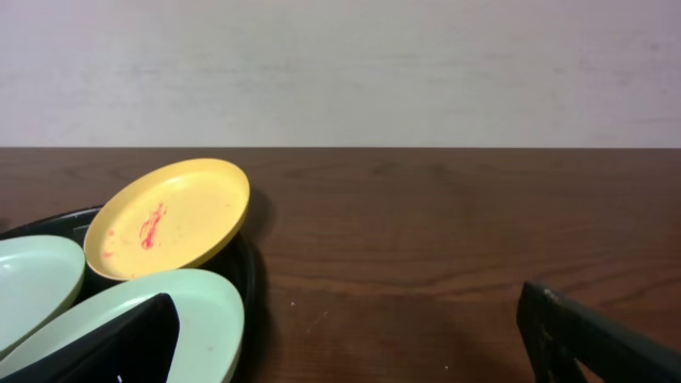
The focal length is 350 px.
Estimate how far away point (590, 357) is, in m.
0.069
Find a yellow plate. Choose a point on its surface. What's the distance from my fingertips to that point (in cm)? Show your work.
Where the fingertips would meet: pixel (336, 316), depth ≈ 9.5 cm
Yellow plate: pixel (170, 213), depth ≈ 40.5 cm
Ahead = object depth - fingertip depth = 40.5 - 9.5 = 31.0 cm
Right of the fingertips ≈ -19.6 cm
Down from the fingertips ≈ -0.8 cm
Total distance = √(ahead² + right² + down²) = √(31.0² + (-19.6)² + (-0.8)²) = 36.7 cm
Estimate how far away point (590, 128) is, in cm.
55.4
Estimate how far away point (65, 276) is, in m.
0.349
